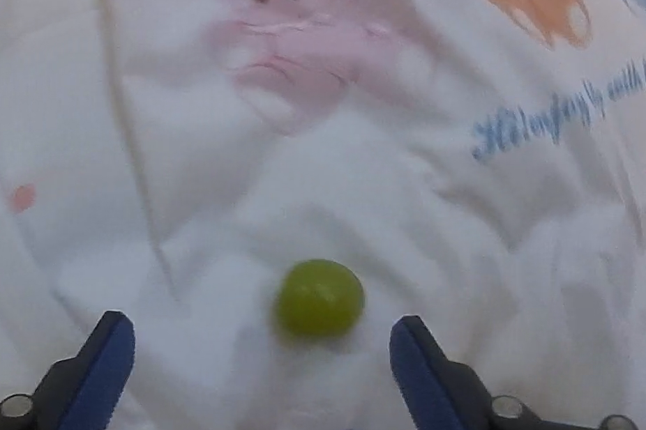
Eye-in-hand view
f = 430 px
<question>Does the green round fruit at (321, 297) measure less than 0.52 inches from side to side?
Options: No | Yes</question>
<answer>No</answer>
<question>The green round fruit at (321, 297) vs the pink bunny at (310, 30), which is nearer the lens?
Options: the green round fruit | the pink bunny</question>
<answer>the green round fruit</answer>
